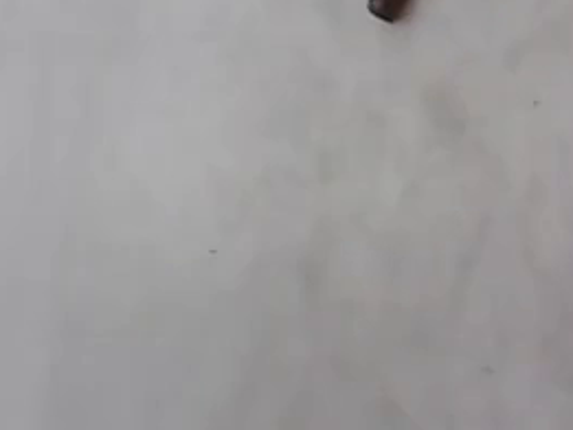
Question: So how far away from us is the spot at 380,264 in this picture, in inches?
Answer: Looks like 9.5 inches.

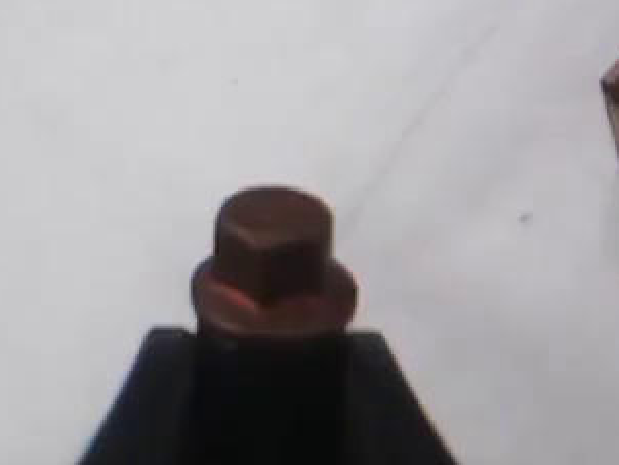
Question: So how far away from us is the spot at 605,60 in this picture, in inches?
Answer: Looks like 15.7 inches.

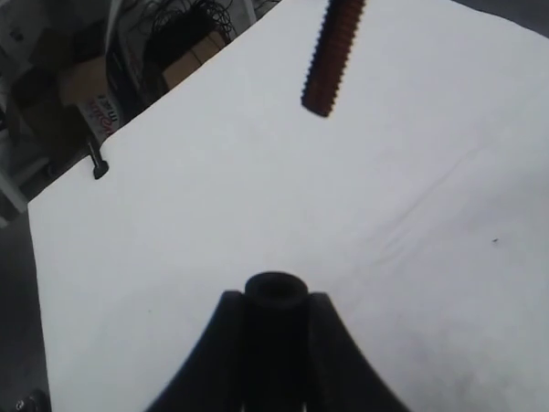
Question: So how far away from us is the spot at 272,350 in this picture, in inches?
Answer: Looks like 3.9 inches.

